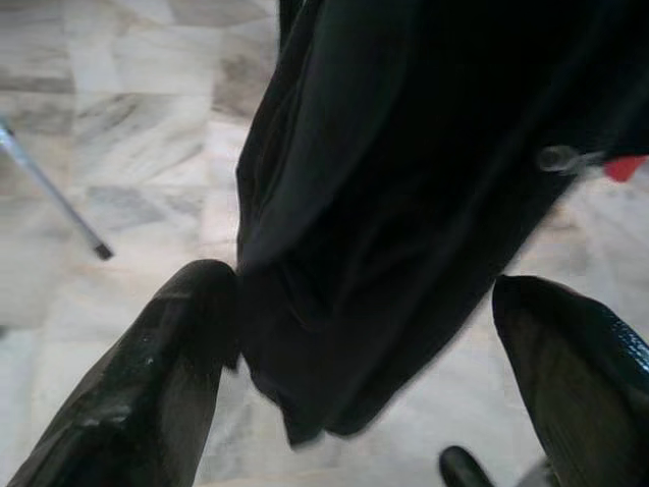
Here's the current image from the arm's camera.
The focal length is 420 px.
the spot at (79,174) distance to camera: 35.4 in.
nearest to cam (the spot at (146,335)|the spot at (40,337)): The spot at (146,335).
distance between the spot at (360,454) and the spot at (121,207): 26.4 in.
the spot at (121,207) distance from viewpoint: 34.1 in.
nearer item, the spot at (360,454) vs the spot at (97,227): The spot at (360,454).
the spot at (625,271) depth from viewpoint: 34.5 in.
range the spot at (146,335) to the spot at (97,227): 35.1 in.
